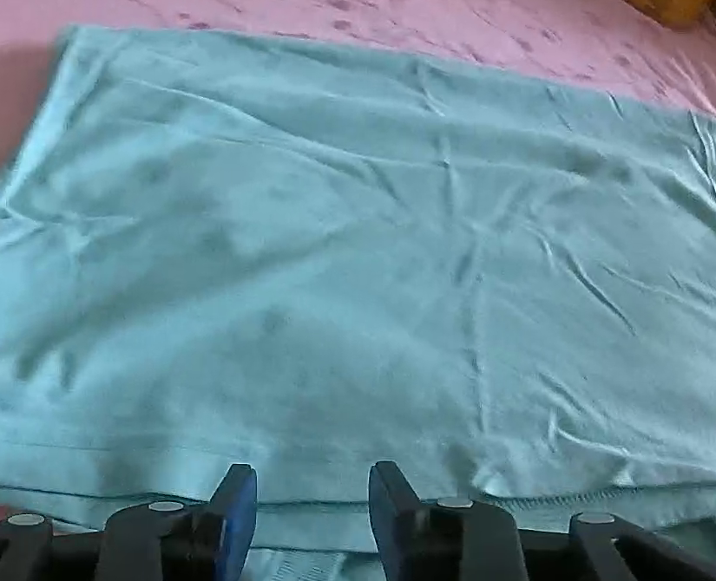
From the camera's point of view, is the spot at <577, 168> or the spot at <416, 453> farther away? The spot at <577, 168> is further.
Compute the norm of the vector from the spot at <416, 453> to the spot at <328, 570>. Looks like 0.046 m.
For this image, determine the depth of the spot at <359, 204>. The spot at <359, 204> sits about 0.253 m away.
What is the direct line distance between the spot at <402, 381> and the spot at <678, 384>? ~0.115 m
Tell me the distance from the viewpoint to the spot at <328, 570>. Approximately 0.162 m.
